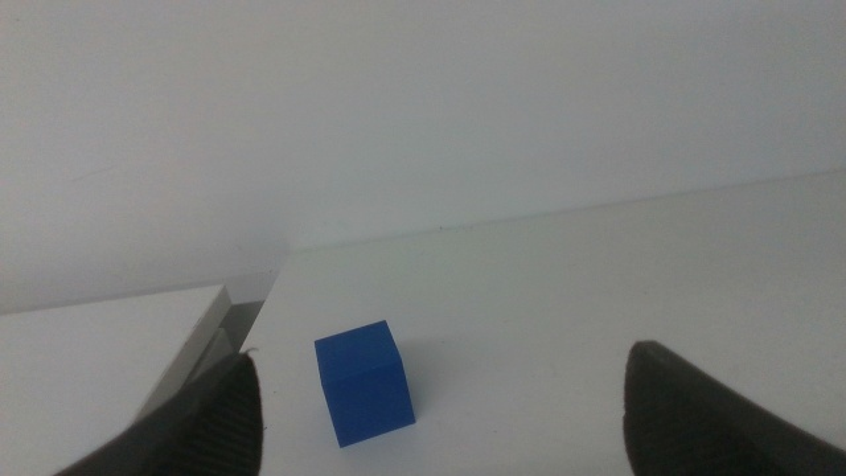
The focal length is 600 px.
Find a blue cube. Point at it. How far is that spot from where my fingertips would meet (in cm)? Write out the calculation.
Where the fingertips would meet: pixel (448, 384), depth: about 11.9 cm
Blue cube: pixel (360, 362), depth: about 36.6 cm
Ahead = object depth - fingertip depth = 36.6 - 11.9 = 24.7 cm
Right of the fingertips: about -4.6 cm
Down from the fingertips: about 4.6 cm
Distance = sqrt(ahead^2 + right^2 + down^2) = sqrt(24.7^2 + (-4.6)^2 + 4.6^2) = 25.5 cm
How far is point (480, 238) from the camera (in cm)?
61.5
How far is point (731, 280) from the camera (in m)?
0.469
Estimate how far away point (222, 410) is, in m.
0.097
